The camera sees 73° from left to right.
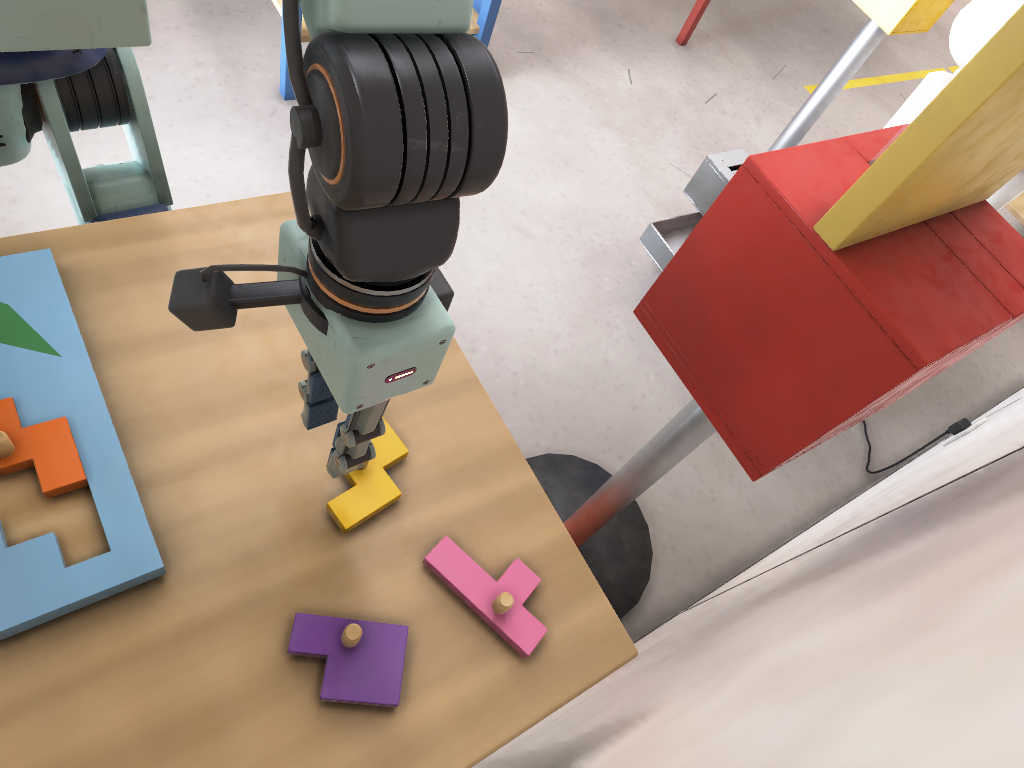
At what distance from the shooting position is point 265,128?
1.88 metres

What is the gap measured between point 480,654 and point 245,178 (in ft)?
5.21

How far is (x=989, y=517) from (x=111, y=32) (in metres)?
0.81

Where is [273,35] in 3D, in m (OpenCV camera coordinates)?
(-0.729, -1.065, 2.095)

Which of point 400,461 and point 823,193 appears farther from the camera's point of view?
point 823,193

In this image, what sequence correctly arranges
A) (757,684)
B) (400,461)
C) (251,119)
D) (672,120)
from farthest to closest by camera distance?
(672,120)
(251,119)
(400,461)
(757,684)

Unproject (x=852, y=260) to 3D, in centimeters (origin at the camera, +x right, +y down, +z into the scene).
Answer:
(31.8, -11.5, 64.0)

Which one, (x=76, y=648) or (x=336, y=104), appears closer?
(x=336, y=104)

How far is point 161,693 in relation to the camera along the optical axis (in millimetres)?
457

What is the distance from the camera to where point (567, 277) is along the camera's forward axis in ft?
6.37

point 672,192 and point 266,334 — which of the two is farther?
point 672,192

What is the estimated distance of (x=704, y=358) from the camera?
2.657 feet

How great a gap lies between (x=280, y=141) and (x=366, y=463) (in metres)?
1.59

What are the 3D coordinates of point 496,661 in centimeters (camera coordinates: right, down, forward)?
(-1.2, 21.6, 53.3)

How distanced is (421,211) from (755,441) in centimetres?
59.2

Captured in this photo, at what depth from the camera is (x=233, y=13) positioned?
2.09 metres

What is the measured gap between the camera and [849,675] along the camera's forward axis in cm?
34.0

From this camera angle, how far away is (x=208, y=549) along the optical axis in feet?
1.68

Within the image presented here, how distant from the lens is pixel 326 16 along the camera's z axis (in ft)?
0.81

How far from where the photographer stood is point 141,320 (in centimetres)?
59.0

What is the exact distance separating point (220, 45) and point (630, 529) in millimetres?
1786

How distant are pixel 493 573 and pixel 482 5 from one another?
199.1cm

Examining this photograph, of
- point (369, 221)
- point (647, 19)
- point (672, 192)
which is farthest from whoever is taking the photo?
point (647, 19)
